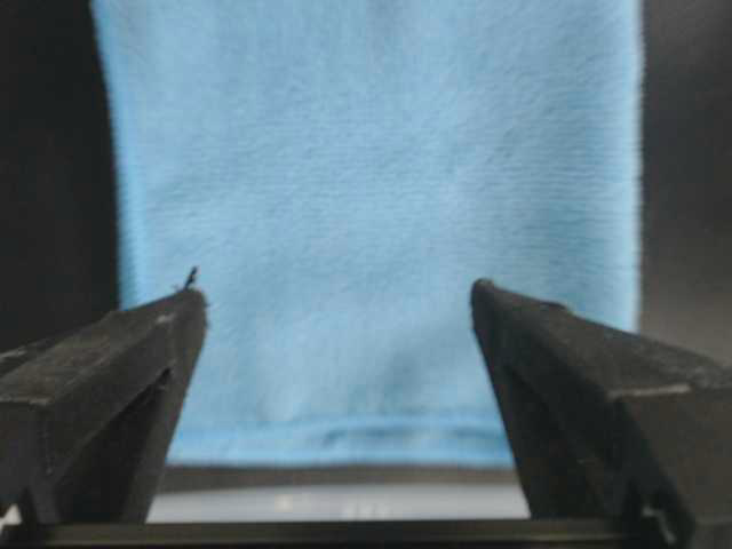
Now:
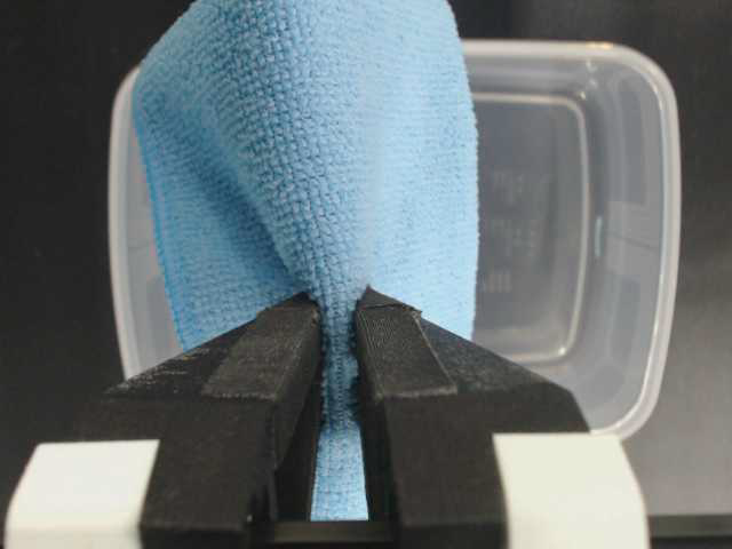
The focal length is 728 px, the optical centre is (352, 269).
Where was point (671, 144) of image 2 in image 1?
out of view
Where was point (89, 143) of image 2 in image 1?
out of view
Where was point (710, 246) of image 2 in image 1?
out of view
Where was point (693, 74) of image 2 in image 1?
out of view
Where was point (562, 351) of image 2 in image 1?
out of view
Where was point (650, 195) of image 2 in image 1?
out of view
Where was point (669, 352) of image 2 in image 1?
out of view
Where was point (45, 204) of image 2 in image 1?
out of view
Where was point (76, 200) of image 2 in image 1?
out of view
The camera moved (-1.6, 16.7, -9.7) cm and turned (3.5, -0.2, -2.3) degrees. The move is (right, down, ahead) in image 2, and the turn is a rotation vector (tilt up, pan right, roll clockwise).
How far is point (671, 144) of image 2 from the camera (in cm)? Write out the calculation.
In image 1: out of view, so can't triangulate
Depth ≈ 29.2 cm
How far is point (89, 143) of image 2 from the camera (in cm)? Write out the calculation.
In image 1: out of view, so can't triangulate
Depth ≈ 34.7 cm
